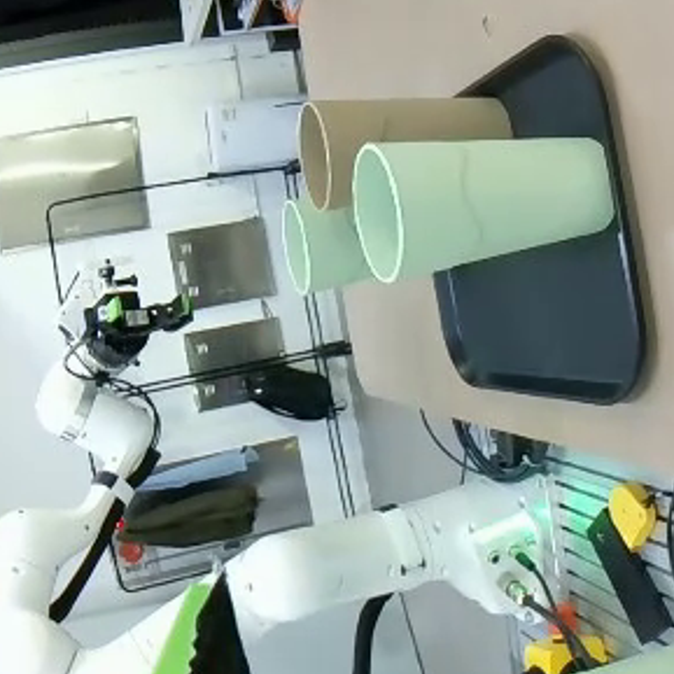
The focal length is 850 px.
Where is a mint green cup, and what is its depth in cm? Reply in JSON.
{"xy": [437, 206], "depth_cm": 48.7}
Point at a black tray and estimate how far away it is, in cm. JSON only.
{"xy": [546, 318], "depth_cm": 67.5}
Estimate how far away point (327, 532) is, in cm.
101.3
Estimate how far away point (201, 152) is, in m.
4.173
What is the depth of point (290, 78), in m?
4.319
